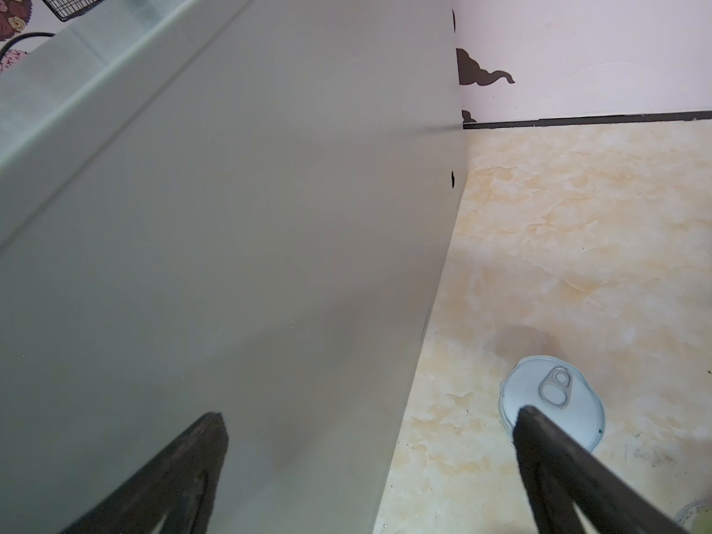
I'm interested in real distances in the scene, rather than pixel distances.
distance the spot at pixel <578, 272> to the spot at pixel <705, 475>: 18.4 centimetres
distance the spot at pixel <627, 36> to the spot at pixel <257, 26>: 53.0 centimetres
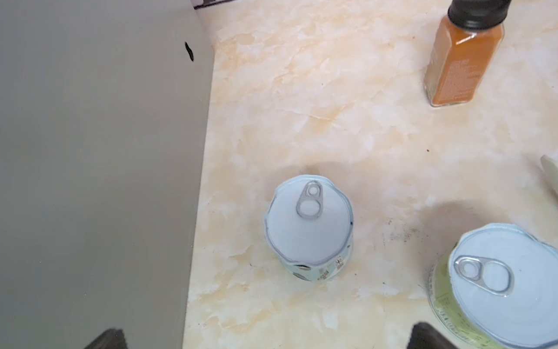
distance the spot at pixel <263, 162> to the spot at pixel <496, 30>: 24.4 centimetres
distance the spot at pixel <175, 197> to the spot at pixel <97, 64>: 13.1 centimetres
